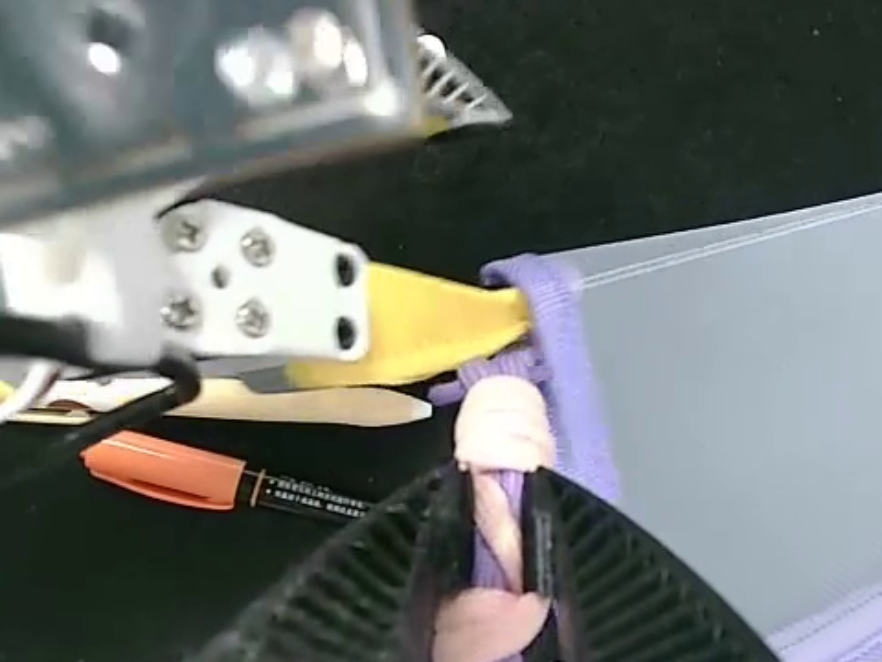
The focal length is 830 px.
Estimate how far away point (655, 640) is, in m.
0.09
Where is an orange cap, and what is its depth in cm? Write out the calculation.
Pixel: (155, 467)
Endpoints: (154, 498), (168, 442)
Size in pixels = √((168 - 154)² + (498 - 442)²) = 58 px
True size ≈ 1.6 cm
Distance from the camera = focal length × true size / size in pixels = 830 × 1.6 / 58 = 22.9 cm
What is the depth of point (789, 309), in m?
0.25
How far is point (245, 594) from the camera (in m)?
0.23
